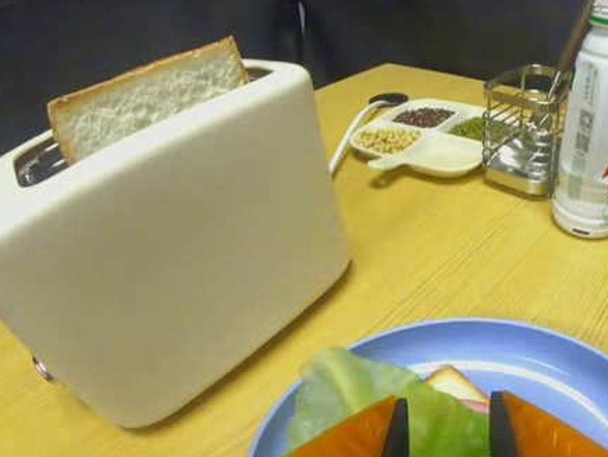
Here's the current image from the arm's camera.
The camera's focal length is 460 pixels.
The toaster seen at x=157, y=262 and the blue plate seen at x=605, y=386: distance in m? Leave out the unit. 0.24
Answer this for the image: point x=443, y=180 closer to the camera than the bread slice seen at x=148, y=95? nope
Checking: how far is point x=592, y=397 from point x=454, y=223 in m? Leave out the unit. 0.21
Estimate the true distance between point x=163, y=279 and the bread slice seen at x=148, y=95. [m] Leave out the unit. 0.11
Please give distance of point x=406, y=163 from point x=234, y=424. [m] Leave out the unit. 0.34
